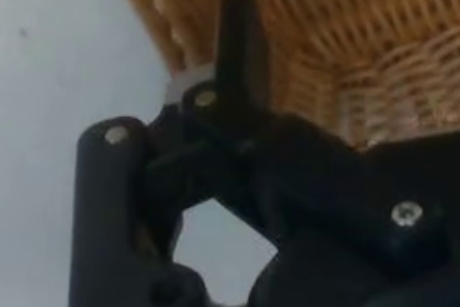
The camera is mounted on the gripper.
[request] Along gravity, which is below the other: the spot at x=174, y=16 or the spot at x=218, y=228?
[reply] the spot at x=218, y=228
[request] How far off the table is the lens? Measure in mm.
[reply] 331 millimeters
